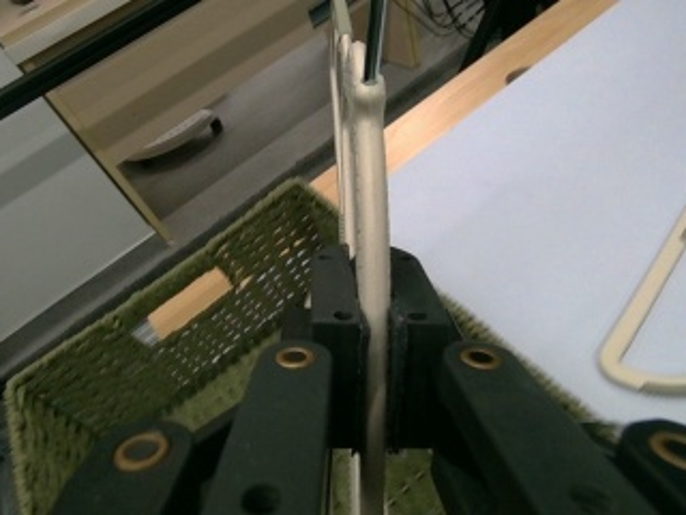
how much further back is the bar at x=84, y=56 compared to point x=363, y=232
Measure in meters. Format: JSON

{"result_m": 0.795}

